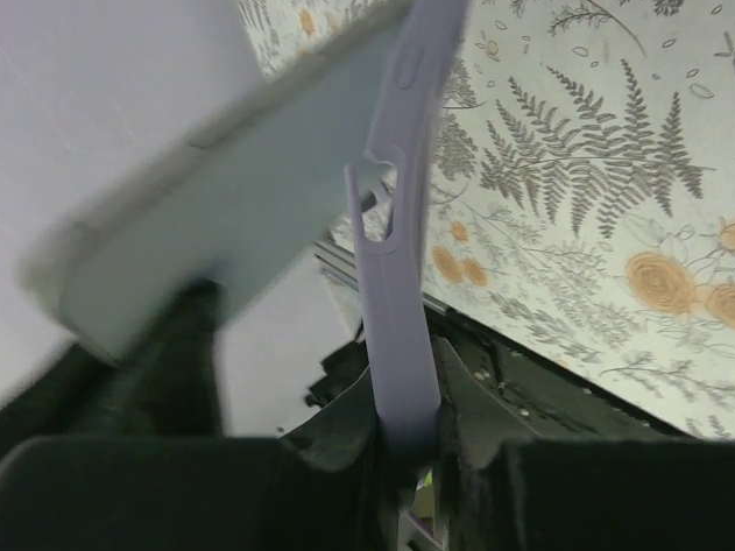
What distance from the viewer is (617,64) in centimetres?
21.6

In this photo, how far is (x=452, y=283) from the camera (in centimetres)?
46.6

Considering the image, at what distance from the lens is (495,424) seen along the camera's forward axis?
0.260 feet

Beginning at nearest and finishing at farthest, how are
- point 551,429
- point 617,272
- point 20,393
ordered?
1. point 20,393
2. point 617,272
3. point 551,429

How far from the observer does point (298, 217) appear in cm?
15.5

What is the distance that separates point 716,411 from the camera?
27.2 cm

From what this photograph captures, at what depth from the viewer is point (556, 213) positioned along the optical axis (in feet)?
0.983

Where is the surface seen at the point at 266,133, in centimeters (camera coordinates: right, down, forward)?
(-2.4, -3.5, 12.6)

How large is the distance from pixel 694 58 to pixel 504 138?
12.6 centimetres

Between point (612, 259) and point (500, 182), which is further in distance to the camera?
point (500, 182)

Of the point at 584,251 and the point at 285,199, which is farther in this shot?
the point at 584,251

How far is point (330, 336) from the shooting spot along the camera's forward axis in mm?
879

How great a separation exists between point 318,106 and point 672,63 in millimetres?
156

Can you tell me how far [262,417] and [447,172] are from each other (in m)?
0.620

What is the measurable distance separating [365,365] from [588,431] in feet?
0.680

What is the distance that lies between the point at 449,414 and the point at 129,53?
652 mm

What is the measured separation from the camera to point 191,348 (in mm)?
139

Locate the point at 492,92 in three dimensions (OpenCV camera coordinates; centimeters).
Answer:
(7.4, -10.8, 29.3)

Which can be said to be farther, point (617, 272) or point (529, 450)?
point (617, 272)

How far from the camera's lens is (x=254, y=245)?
14.6cm

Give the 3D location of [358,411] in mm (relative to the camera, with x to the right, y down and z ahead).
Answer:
(-1, 24, 88)

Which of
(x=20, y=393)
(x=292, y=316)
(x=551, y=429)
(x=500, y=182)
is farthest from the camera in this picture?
(x=292, y=316)
